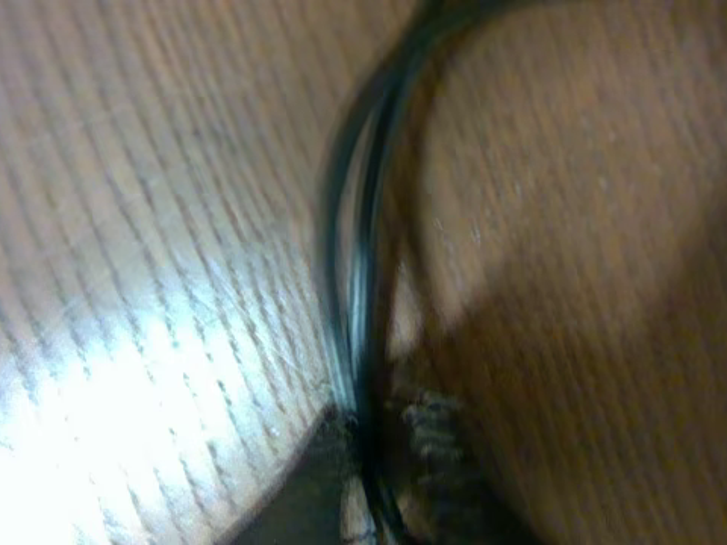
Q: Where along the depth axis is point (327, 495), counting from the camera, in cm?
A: It's about 7.2 centimeters away.
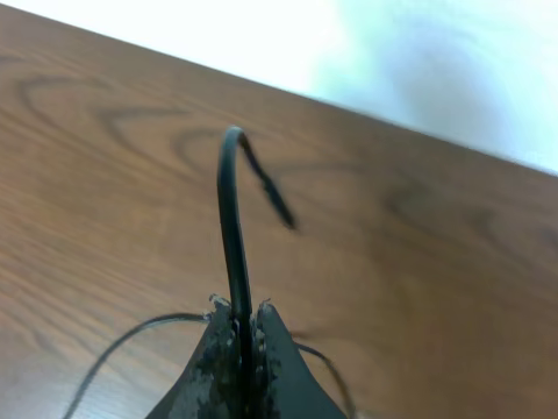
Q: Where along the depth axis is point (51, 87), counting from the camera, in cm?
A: It's about 41.7 centimeters away.
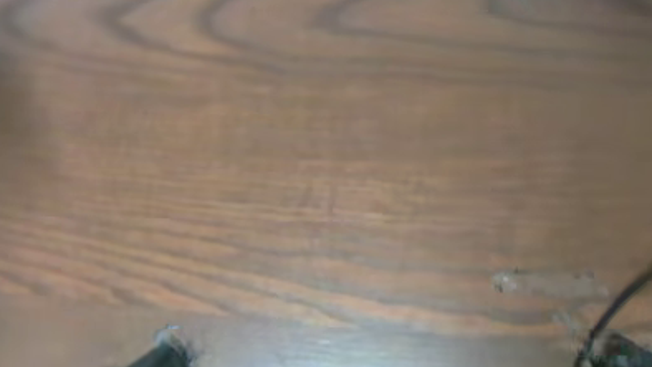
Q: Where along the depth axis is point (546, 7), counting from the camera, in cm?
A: It's about 40.1 centimeters away.
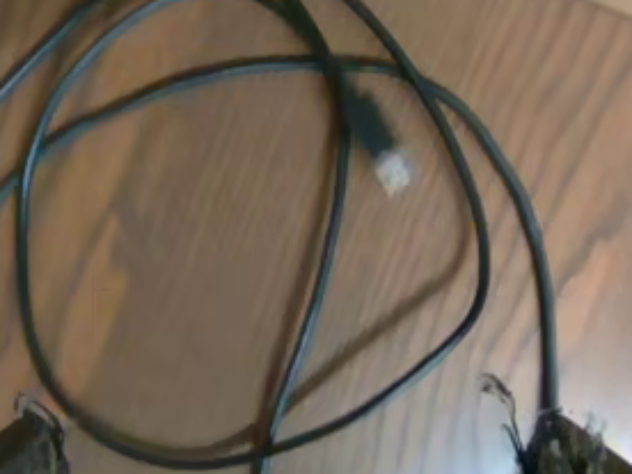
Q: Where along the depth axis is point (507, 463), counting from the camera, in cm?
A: It's about 30.6 centimeters away.
